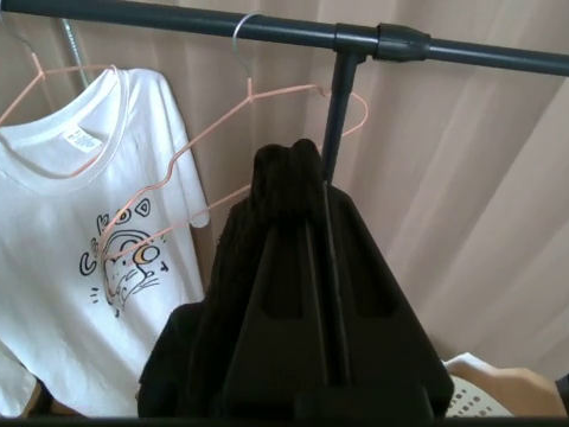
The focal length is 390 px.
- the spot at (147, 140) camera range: 0.65 m
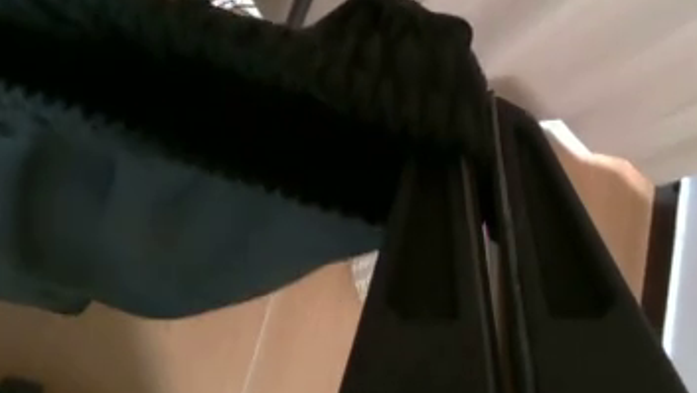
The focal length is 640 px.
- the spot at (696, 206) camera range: 1.39 m
